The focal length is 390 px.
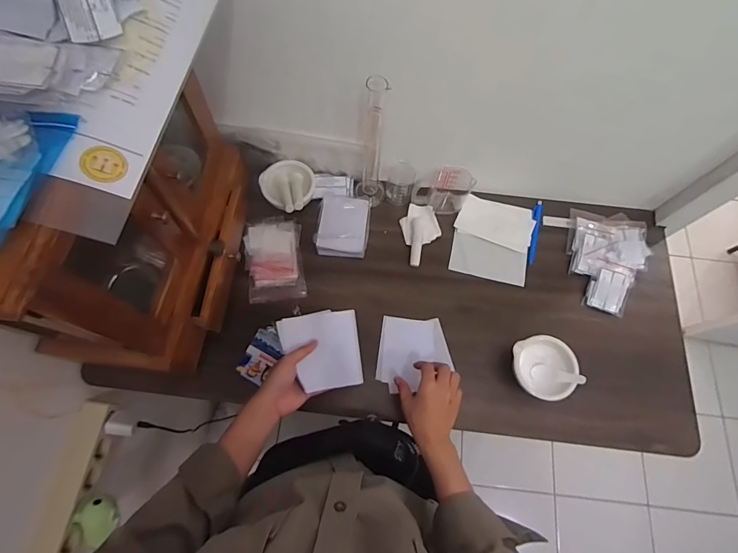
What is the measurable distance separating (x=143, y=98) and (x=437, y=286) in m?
0.523

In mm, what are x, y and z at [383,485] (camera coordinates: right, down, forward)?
(17, 249, 467)

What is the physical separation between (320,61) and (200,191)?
281 millimetres

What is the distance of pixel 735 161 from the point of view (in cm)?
60.9

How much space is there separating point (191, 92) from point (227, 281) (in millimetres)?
289

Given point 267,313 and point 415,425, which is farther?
point 267,313

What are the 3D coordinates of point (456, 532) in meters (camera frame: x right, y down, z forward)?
(0.098, 0.289, 0.442)

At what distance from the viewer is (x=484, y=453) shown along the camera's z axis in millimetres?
1354

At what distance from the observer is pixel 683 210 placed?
0.713m

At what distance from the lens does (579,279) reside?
724mm

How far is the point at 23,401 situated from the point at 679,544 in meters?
1.777

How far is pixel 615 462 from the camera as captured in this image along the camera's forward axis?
1362 millimetres

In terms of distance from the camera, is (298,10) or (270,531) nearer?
(270,531)

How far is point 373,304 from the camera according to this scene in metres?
0.703

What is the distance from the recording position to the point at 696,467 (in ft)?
4.820

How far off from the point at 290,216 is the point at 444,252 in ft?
0.974

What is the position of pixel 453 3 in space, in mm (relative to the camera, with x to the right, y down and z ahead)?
(130, -417, 599)

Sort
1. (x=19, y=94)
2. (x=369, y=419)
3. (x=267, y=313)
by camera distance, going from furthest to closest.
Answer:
(x=267, y=313)
(x=369, y=419)
(x=19, y=94)

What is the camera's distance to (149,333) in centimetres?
51.5

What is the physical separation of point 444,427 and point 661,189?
60.8 centimetres

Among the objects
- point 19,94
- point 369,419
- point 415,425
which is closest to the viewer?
point 19,94

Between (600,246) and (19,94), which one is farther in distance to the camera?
(600,246)

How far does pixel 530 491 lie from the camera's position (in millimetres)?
1312
